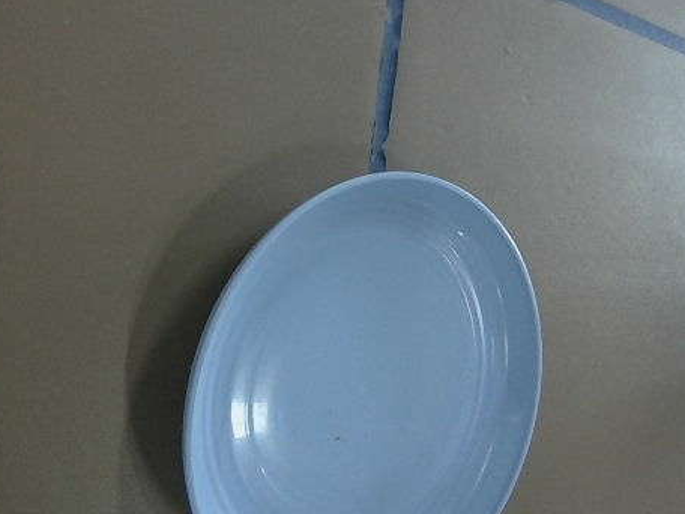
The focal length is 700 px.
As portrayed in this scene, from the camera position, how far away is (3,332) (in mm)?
236

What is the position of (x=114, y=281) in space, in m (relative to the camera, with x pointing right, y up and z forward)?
(-0.086, -0.009, 0.259)

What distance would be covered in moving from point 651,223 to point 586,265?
0.246ft

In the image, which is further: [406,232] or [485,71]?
[485,71]

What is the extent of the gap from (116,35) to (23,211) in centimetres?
7.3

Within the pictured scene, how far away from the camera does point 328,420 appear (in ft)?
1.049

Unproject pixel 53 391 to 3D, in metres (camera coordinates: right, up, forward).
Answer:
(-0.105, -0.049, 0.249)

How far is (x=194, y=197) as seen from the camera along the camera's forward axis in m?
0.276

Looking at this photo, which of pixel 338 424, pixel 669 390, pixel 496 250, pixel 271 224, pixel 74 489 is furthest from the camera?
pixel 669 390

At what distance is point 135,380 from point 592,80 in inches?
12.60

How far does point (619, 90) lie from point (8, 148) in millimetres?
365

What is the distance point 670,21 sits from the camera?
1.561 ft

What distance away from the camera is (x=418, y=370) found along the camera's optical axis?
0.354m

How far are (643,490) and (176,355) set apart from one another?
0.379m

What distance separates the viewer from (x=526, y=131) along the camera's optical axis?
15.57 inches

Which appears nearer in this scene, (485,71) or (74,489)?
(74,489)

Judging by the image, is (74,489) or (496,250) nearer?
(74,489)

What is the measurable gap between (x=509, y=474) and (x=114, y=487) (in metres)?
0.210

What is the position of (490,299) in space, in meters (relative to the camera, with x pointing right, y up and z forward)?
(0.077, -0.022, 0.371)

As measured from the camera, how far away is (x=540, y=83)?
1.309 feet

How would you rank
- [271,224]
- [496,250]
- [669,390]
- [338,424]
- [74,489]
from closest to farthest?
[74,489] → [271,224] → [338,424] → [496,250] → [669,390]

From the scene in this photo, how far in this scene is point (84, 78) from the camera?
0.245 m

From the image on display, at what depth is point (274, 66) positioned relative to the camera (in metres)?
0.293
